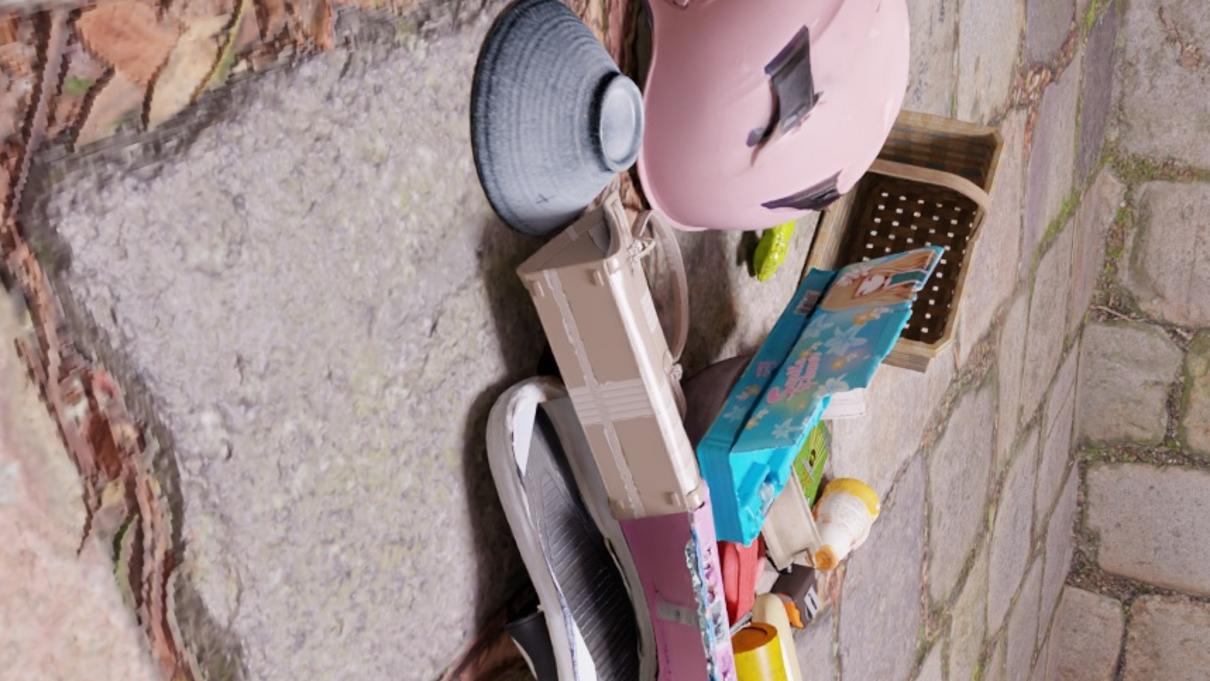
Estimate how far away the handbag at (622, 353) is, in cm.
83.9
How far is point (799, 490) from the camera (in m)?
1.213
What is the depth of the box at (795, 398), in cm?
93.0
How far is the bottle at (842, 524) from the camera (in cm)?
132.2
